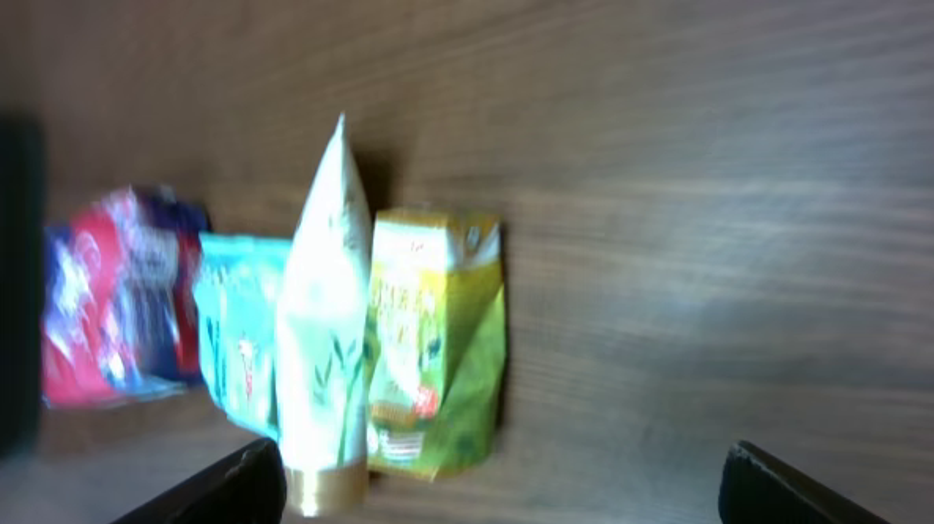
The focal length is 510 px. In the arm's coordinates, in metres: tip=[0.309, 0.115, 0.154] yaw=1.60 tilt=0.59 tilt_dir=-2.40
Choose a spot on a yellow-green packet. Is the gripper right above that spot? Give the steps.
Yellow-green packet: at (435, 346)
Where the gripper would land: (637, 357)
Offset right in the image: about -0.090 m
Offset up in the image: about 0.004 m
Image right, in the arm's axes = (cos(yaw), sin(yaw)) = (cos(1.60), sin(1.60)) = (-0.029, 1.000)
Image up, in the arm's axes = (-sin(yaw), cos(yaw)) = (-1.000, -0.029)
Move = offset right * image right + offset up * image up = -0.090 * (-0.029, 1.000) + 0.004 * (-1.000, -0.029) = (-0.001, -0.090) m
Goal = tip + move = (0.309, 0.115) + (-0.001, -0.090) = (0.308, 0.025) m
Length of the move = sqrt((-0.001)^2 + (-0.090)^2) = 0.090 m
Lined up (within 0.02 m)? 0.090 >= 0.02, so no
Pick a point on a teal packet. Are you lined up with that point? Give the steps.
Teal packet: at (237, 290)
Where the gripper would land: (637, 357)
Offset right in the image: about -0.244 m
Offset up in the image: about 0.029 m
Image right, in the arm's axes = (cos(yaw), sin(yaw)) = (cos(1.60), sin(1.60)) = (-0.029, 1.000)
Image up, in the arm's axes = (-sin(yaw), cos(yaw)) = (-1.000, -0.029)
Move = offset right * image right + offset up * image up = -0.244 * (-0.029, 1.000) + 0.029 * (-1.000, -0.029) = (-0.022, -0.245) m
Goal = tip + move = (0.309, 0.115) + (-0.022, -0.245) = (0.287, -0.130) m
Length of the move = sqrt((-0.022)^2 + (-0.245)^2) = 0.246 m
Lined up (within 0.02 m)? 0.246 >= 0.02, so no
